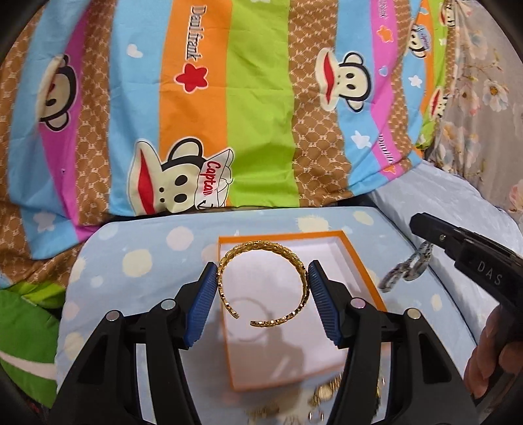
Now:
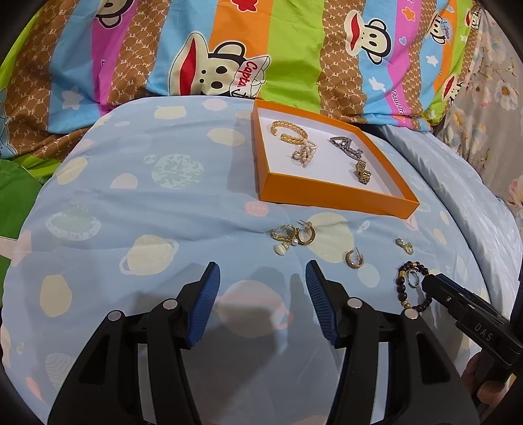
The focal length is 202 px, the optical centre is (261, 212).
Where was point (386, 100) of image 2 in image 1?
[373, 153]
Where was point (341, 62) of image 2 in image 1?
[318, 126]
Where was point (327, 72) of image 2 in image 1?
[302, 144]
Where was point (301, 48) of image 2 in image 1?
[267, 125]
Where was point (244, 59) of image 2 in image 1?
[204, 160]
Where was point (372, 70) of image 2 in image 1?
[353, 121]
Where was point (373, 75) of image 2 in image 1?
[355, 128]
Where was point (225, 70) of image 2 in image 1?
[185, 179]
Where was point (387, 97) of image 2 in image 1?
[373, 149]
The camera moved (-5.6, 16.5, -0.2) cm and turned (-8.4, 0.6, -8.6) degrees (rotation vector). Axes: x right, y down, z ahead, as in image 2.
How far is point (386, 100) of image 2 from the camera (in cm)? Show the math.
In image 1: (373, 153)
Lens distortion: too large to triangulate
Estimated depth ≈ 46.2 cm
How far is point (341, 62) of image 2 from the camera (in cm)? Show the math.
In image 1: (318, 126)
Lens distortion: too large to triangulate
Estimated depth ≈ 40.2 cm
